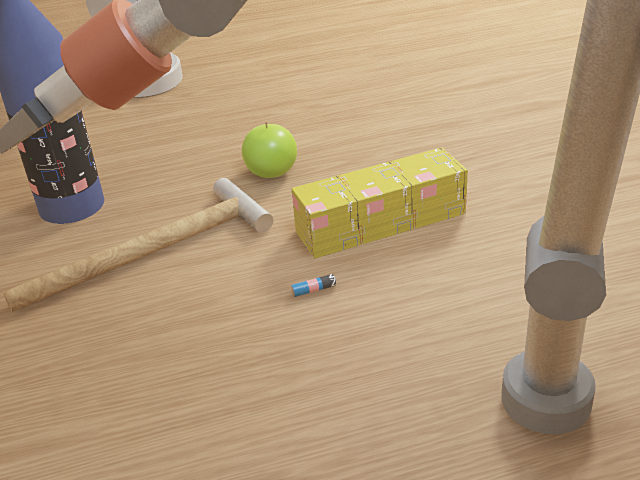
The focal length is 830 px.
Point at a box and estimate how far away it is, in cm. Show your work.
Position in the image: (379, 201)
Opposite edges: (295, 225), (466, 179)
Span in pixels = √((466 − 295)² + (225 − 179)²) = 177 px
Real span ≈ 21.7 cm
Distance = focal length × real span / span in pixels = 830 × 21.7 / 177 = 101.8 cm
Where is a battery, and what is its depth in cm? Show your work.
Position in the image: (313, 285)
Opposite edges: (292, 291), (335, 279)
Span in pixels = √((335 − 292)² + (291 − 279)²) = 45 px
Real span ≈ 5.0 cm
Distance = focal length × real span / span in pixels = 830 × 5.0 / 45 = 92.2 cm
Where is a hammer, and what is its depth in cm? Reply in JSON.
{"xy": [144, 245], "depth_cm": 100.4}
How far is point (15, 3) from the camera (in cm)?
94.7
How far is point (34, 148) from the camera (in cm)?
102.4
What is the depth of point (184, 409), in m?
0.811
